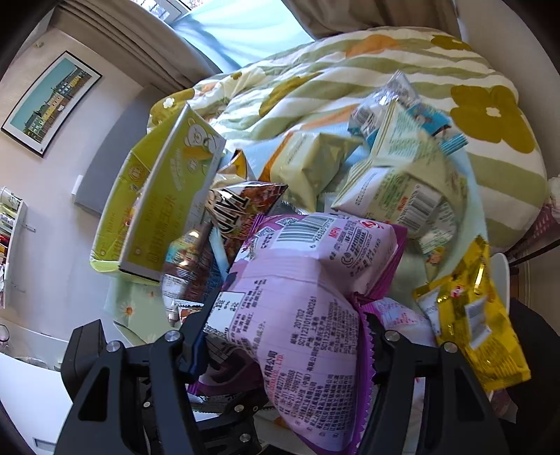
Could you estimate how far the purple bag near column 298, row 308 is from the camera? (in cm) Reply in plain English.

Seen from the camera, the purple bag near column 298, row 308 lies at a depth of 7.9 centimetres.

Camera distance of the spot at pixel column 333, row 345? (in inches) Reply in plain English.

The range from the camera to the spot at pixel column 333, row 345 is 2.8 inches.

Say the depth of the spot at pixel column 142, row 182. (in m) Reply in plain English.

From the lens, the spot at pixel column 142, row 182 is about 0.450 metres away.

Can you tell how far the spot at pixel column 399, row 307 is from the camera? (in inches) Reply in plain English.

Looking through the camera, the spot at pixel column 399, row 307 is about 5.5 inches away.

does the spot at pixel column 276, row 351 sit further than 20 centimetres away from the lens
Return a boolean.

false

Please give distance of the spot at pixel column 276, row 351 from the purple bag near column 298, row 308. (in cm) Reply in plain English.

From the spot at pixel column 276, row 351 to the purple bag near column 298, row 308 it is 1.9 centimetres.

